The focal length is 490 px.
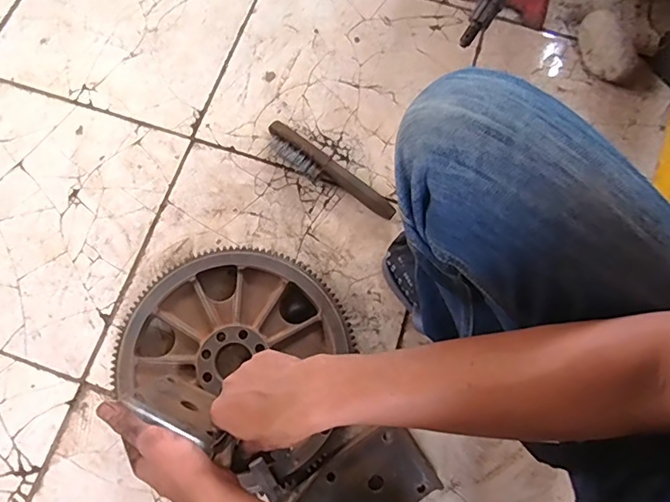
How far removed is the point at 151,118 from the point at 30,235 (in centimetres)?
26.1

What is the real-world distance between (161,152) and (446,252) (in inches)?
22.38

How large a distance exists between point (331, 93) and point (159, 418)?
1.943 feet

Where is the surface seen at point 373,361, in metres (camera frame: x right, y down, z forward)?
(0.026, 0.079, 0.353)

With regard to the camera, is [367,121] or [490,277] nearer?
[490,277]

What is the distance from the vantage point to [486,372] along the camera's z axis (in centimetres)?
32.5

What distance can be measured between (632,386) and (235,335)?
46.6cm

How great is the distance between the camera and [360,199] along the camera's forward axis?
0.755 m

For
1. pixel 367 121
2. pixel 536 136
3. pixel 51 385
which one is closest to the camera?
pixel 536 136

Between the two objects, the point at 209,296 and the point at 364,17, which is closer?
the point at 209,296

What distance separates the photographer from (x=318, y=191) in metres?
0.771

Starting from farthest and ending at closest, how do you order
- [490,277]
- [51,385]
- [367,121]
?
[367,121] → [51,385] → [490,277]

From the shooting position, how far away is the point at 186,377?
0.634 metres

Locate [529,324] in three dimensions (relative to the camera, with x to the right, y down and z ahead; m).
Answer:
(0.137, 0.052, 0.359)

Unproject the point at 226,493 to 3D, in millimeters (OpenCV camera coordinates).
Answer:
(-87, 193, 384)

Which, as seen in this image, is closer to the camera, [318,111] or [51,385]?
[51,385]

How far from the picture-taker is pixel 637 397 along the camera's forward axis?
0.300 meters

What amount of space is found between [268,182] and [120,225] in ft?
0.777

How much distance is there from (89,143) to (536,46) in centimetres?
77.6

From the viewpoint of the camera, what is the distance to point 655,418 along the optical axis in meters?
0.302

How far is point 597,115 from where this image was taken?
84.5 cm

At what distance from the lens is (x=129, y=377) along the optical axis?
2.042 feet

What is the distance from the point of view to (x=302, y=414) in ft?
1.137
